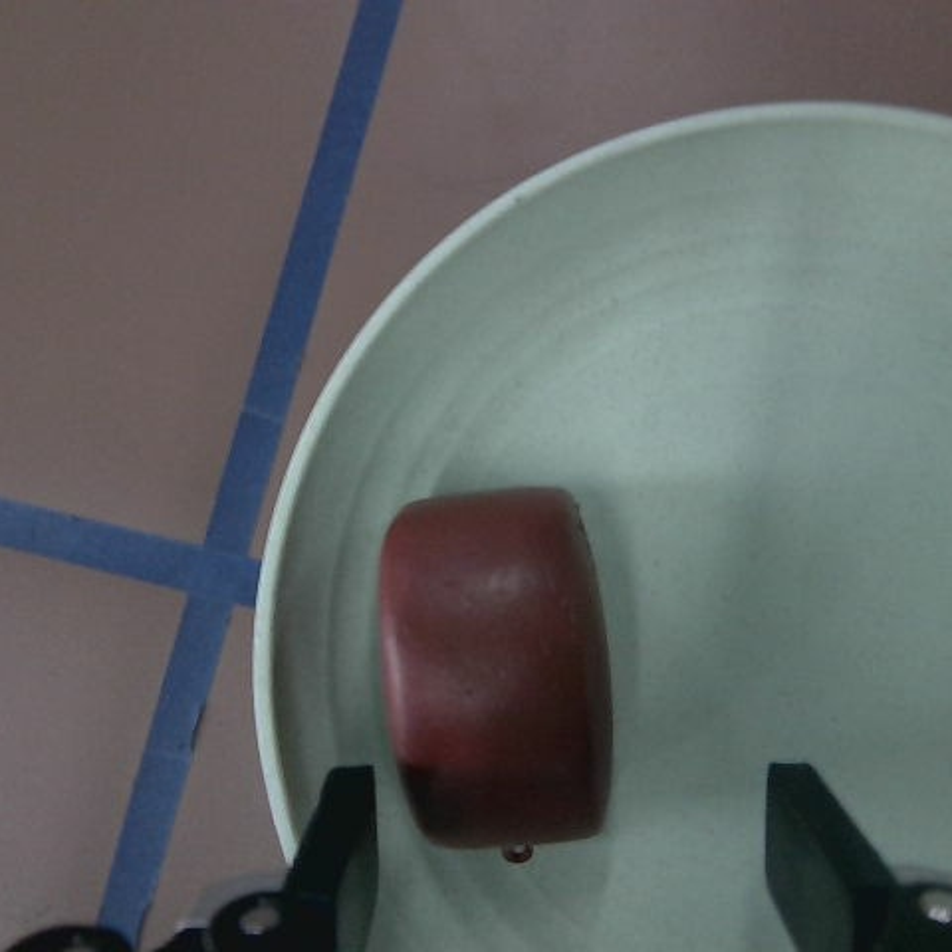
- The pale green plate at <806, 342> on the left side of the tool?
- no
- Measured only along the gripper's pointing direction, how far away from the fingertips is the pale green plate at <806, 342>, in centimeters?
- Something like 3.4 centimeters.
